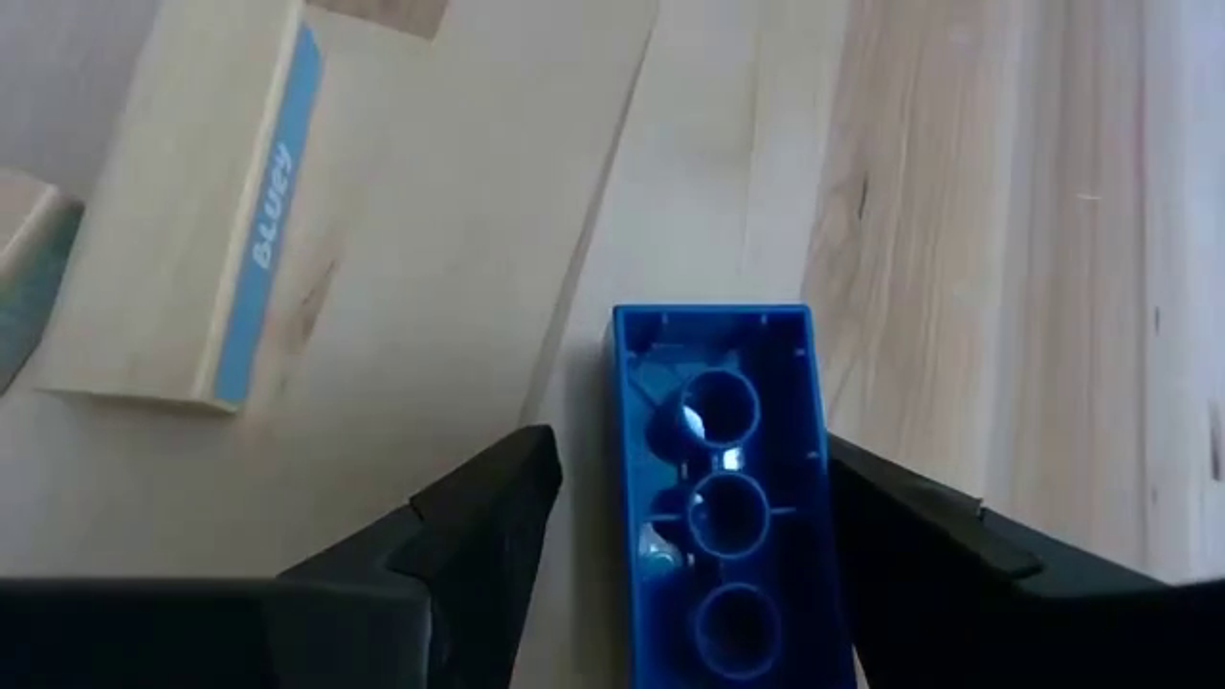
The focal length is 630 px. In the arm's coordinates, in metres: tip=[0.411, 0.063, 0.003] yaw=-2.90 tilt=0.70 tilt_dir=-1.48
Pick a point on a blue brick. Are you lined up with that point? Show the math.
Blue brick: pixel (722, 500)
Going straight down, the gripper lands at: (686, 458)
Gap right in the picture ≈ 0.002 m
Gap up in the picture ≈ -0.009 m
Picture right, in the arm's axes = (cos(yaw), sin(yaw)) = (cos(-2.90), sin(-2.90)) = (-0.971, -0.239)
Picture up, in the arm's axes = (-sin(yaw), cos(yaw)) = (0.239, -0.971)
Move = gap right × picture right + gap up × picture up = 0.002 × (-0.971, -0.239) + (-0.009) × (0.239, -0.971) = (-0.004, 0.008) m
Target = tip + move = (0.411, 0.063) + (-0.004, 0.008) = (0.407, 0.071) m
Distance to move = √((-0.004)² + 0.008²) = 0.009 m
Lined up (within 0.02 m)? 0.009 < 0.02, so yes
